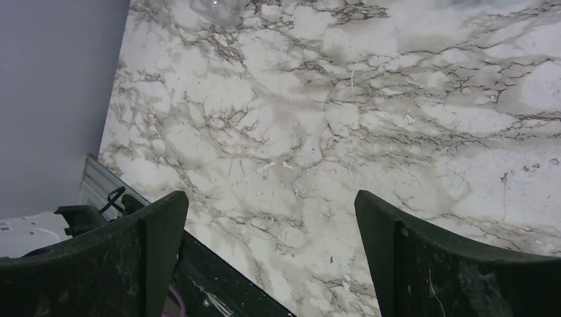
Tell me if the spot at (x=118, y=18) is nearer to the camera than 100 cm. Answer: Yes
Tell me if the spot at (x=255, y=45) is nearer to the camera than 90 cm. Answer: Yes
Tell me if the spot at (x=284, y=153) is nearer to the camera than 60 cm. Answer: Yes
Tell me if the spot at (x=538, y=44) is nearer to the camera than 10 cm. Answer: No
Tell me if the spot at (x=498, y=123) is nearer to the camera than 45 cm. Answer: Yes
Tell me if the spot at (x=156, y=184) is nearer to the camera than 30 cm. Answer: No
